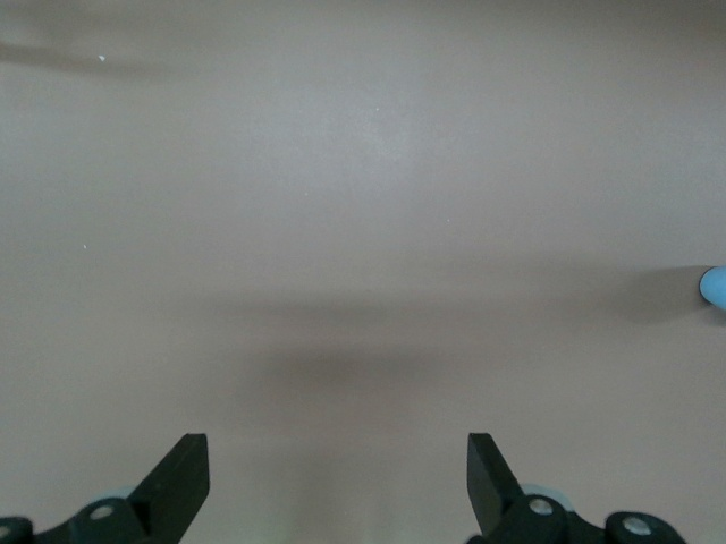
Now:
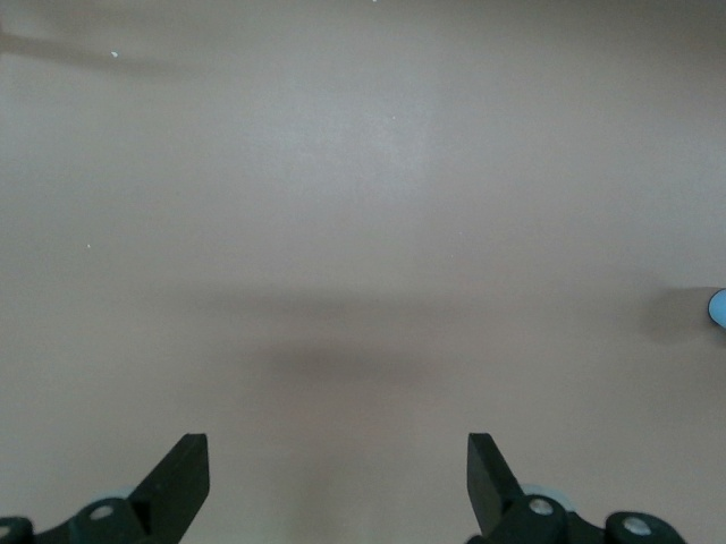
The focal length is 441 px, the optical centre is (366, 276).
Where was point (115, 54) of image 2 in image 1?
[102, 58]
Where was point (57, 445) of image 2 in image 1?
[63, 442]
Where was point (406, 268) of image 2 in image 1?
[396, 257]
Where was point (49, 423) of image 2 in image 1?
[54, 420]
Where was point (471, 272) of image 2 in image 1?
[460, 259]
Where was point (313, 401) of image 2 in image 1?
[310, 392]
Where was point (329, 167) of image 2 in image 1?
[316, 160]
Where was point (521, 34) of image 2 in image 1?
[500, 21]
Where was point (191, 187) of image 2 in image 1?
[181, 185]
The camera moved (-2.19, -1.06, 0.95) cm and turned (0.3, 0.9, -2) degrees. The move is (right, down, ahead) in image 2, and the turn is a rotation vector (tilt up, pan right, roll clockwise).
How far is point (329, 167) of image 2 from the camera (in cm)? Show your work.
Match in image 1: (316, 160)
Lens distortion: small
Without the rotation = (316, 160) rotated by (-0.3, -0.9, 2) degrees = (313, 160)
Disparity in x = 313 - 329 = -16 px
Pixels from centre = 313 - 366 = -53 px
Depth = (focal length · move right - pixels from centre · move ahead) / disparity = (441 · (-2.19) - (-53) · 0.95) / (-16) = (-965.79 - (-50.35)) / (-16) = -915.44 / (-16) = 57.2 cm
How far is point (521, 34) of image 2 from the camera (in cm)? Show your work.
Match in image 1: (500, 21)
Lens distortion: small
Without the rotation = (500, 21) rotated by (-0.3, -0.9, 2) degrees = (501, 30)
Disparity in x = 501 - 521 = -20 px
Pixels from centre = 501 - 366 = 135 px
Depth = (focal length · move right - pixels from centre · move ahead) / disparity = (441 · (-2.19) - 135 · 0.95) / (-20) = (-965.79 - 128.25) / (-20) = -1094.04 / (-20) = 54.7 cm
